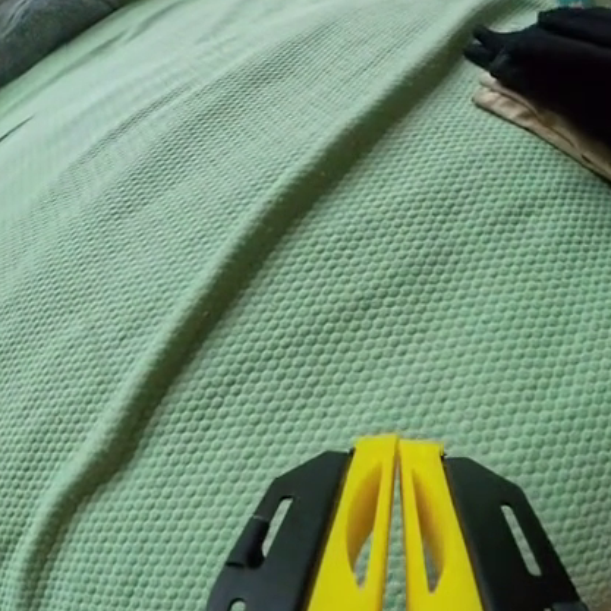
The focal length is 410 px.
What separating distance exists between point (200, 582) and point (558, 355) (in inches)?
9.55

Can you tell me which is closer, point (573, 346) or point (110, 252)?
point (573, 346)

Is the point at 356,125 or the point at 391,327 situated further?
the point at 356,125

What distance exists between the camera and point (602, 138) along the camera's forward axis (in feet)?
0.840

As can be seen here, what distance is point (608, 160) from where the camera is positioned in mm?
254

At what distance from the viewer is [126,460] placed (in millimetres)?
228

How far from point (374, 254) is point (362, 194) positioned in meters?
0.052

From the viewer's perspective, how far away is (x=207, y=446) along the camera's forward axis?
0.226m

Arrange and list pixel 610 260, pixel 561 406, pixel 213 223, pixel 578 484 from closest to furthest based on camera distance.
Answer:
pixel 578 484, pixel 561 406, pixel 610 260, pixel 213 223

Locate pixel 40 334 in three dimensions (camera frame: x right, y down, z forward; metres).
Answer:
(-0.192, 0.005, 0.277)

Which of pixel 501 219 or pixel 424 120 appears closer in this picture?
pixel 501 219

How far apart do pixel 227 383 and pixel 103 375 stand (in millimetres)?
86

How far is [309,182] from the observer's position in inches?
11.63

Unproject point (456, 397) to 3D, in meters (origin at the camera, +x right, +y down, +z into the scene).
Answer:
(0.083, 0.048, 0.214)

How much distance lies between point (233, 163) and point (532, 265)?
22.8 cm

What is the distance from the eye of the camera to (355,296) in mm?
256

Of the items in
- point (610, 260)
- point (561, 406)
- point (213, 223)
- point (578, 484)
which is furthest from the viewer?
point (213, 223)

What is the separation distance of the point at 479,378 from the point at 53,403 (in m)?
0.270

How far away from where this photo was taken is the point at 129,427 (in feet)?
0.770

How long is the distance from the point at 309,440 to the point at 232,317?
0.298ft

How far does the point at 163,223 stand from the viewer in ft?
1.006

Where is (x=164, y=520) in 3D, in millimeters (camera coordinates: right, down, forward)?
(-86, 114, 208)

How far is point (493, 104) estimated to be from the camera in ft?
1.042
